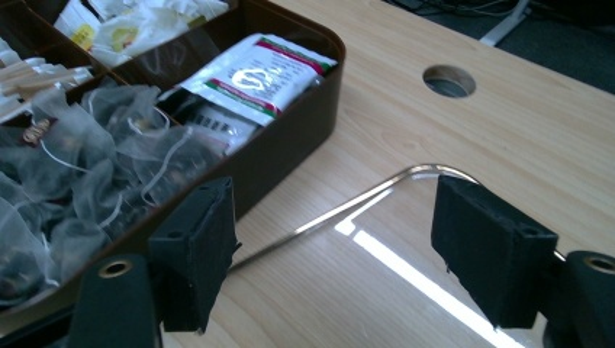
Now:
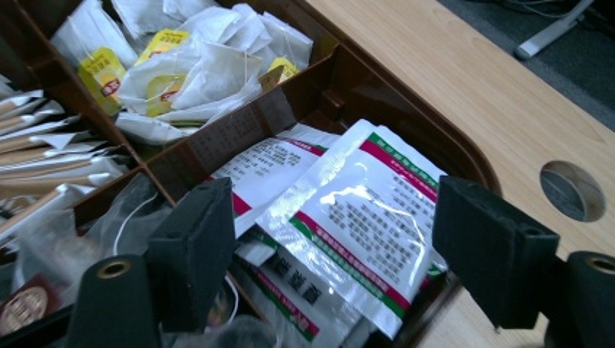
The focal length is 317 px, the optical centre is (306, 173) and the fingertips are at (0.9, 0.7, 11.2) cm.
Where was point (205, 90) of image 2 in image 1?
[152, 38]
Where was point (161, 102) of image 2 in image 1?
[123, 47]
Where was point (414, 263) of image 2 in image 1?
[283, 89]
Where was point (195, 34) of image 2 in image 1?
[141, 3]
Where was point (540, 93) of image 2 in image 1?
[437, 33]
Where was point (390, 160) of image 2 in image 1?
[272, 47]
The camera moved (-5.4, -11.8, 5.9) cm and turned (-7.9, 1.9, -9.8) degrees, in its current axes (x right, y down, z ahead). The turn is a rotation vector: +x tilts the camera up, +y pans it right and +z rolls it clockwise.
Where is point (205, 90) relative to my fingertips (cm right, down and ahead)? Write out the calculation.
Match in image 1: (152, 38)
Lens distortion: small
Corrected for the turn = (152, 38) rotated by (7.9, -1.9, 9.8) degrees = (158, -48)
Parallax in y = -48 − 90 = -138 px
Pixels from centre = -48 − 173 = -221 px
Depth = (focal length × move down − pixels from centre × move ahead) ÷ parallax = (317 × (-11.8) − (-221) × 5.9) ÷ (-138) = (-3740.6 − (-1303.9)) ÷ (-138) = -2436.7 ÷ (-138) = 17.7 cm
Right of the camera = (x − centre x) × depth ÷ focal length = (205 − 306) × 17.7 ÷ 317 = -5.6 cm
Down from the camera = (y − centre y) × depth ÷ focal length = (90 − 173) × 17.7 ÷ 317 = -4.6 cm
From the fingertips = (right, down, depth) − fingertips = (-5.6, -4.6, 17.7) − (0.9, 0.7, 11.2) = (-6.5, -5.3, 6.5) cm
If I closed now, would that point be between the fingertips? no
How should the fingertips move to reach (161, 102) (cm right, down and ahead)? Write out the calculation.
Match in image 1: (123, 47)
Lens distortion: small
Corrected for the turn = (123, 47) rotated by (7.9, -1.9, 9.8) degrees = (125, -44)
Parallax in y = -44 − 102 = -146 px
Pixels from centre = -44 − 173 = -217 px
Depth = (focal length × move down − pixels from centre × move ahead) ÷ parallax = (317 × (-11.8) − (-217) × 5.9) ÷ (-146) = (-3740.6 − (-1280.3)) ÷ (-146) = -2460.3 ÷ (-146) = 16.9 cm
Right of the camera = (x − centre x) × depth ÷ focal length = (161 − 306) × 16.9 ÷ 317 = -7.7 cm
Down from the camera = (y − centre y) × depth ÷ focal length = (102 − 173) × 16.9 ÷ 317 = -3.8 cm
From the fingertips = (right, down, depth) − fingertips = (-7.7, -3.8, 16.9) − (0.9, 0.7, 11.2) = (-8.6, -4.5, 5.7) cm
If I closed now, would that point be between the fingertips? no
